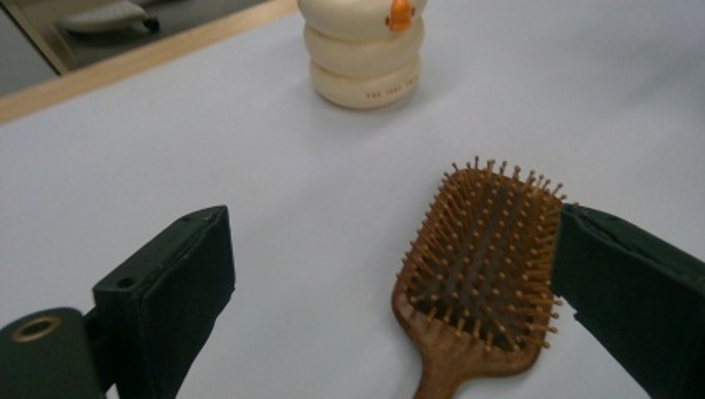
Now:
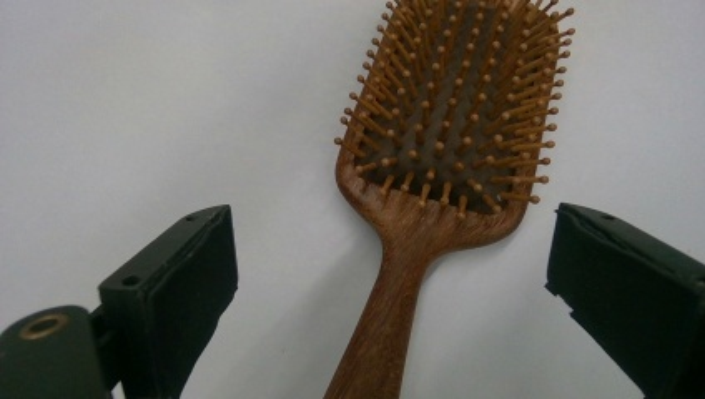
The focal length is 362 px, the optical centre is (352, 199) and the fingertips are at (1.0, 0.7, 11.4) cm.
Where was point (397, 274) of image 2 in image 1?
[433, 389]
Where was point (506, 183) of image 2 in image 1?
[524, 328]
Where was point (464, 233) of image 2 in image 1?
[489, 364]
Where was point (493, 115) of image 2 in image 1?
[516, 273]
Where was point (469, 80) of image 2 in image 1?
[500, 245]
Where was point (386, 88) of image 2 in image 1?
[437, 241]
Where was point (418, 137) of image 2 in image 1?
[459, 283]
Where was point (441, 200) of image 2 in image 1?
[473, 333]
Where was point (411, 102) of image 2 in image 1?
[455, 254]
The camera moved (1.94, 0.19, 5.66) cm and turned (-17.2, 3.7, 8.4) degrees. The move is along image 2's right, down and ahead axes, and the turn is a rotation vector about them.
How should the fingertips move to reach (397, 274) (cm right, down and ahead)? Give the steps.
Same point in image 1: (433, 389)
Lens distortion: small
Without the rotation = (433, 389) rotated by (17.2, -3.7, -8.4) degrees = (419, 255)
Disparity in x = 419 - 397 = 22 px
Pixels from centre = 419 - 352 = 67 px
Depth = (focal length * move right - pixels from centre * move ahead) / disparity = (362 * 1.94 - 67 * 5.66) / 22 = (702.28 - 379.22) / 22 = 323.06 / 22 = 14.7 cm
Right of the camera = (x - centre x) * depth / focal length = (397 - 352) * 14.7 / 362 = 1.8 cm
Down from the camera = (y - centre y) * depth / focal length = (274 - 199) * 14.7 / 362 = 3.0 cm
Offset = (right, down, depth) - fingertips = (1.8, 3.0, 14.7) - (1.0, 0.7, 11.4) = (0.8, 2.3, 3.3) cm
Would closing now pinch that exact spot? no
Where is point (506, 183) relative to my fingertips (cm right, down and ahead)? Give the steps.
Same point in image 1: (524, 328)
Lens distortion: small
Without the rotation = (524, 328) rotated by (17.2, -3.7, -8.4) degrees = (497, 190)
Disparity in x = 497 - 506 = -9 px, too small to triangulate
Depth ≈ 14.3 cm
Right of the camera = (x - centre x) * depth / focal length = (506 - 352) * 14.3 / 362 = 6.1 cm
Down from the camera = (y - centre y) * depth / focal length = (183 - 199) * 14.3 / 362 = -0.6 cm
Offset = (right, down, depth) - fingertips = (6.1, -0.6, 14.3) - (1.0, 0.7, 11.4) = (5.1, -1.3, 2.9) cm
Would closing now pinch that exact spot? no
